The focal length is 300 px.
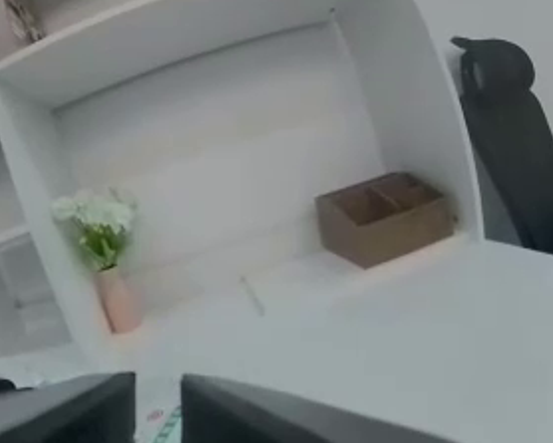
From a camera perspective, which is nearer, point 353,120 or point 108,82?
point 108,82

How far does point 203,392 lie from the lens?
0.089m

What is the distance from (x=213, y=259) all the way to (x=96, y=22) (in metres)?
0.488

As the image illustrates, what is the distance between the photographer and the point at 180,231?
0.613 meters

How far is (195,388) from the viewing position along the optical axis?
3.62 inches

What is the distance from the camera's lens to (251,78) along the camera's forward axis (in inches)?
24.63

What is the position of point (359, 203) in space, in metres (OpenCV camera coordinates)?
(0.162, -0.035, 0.618)

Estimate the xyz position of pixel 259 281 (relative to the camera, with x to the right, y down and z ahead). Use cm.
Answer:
(-3.0, 11.5, 58.6)

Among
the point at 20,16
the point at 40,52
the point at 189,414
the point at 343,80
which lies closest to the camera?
the point at 189,414

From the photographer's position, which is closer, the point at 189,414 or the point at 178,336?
the point at 189,414

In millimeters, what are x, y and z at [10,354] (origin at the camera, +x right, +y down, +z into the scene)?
(-504, 278, 403)

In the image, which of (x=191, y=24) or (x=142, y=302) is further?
(x=142, y=302)

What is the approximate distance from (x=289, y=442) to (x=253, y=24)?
65.6 centimetres

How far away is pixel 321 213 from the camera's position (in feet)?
2.090

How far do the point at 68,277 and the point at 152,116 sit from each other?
378 millimetres

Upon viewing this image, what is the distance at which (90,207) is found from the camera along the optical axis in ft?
1.307

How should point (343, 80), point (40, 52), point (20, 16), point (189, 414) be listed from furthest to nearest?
point (343, 80)
point (20, 16)
point (40, 52)
point (189, 414)

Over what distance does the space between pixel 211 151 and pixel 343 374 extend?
0.481 metres

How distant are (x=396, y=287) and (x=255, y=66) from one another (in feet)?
1.661

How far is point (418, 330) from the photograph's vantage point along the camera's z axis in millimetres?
347

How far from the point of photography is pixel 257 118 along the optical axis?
25.04 inches

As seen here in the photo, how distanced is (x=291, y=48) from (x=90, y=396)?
727 millimetres

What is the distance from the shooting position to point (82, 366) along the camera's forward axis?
0.369 meters
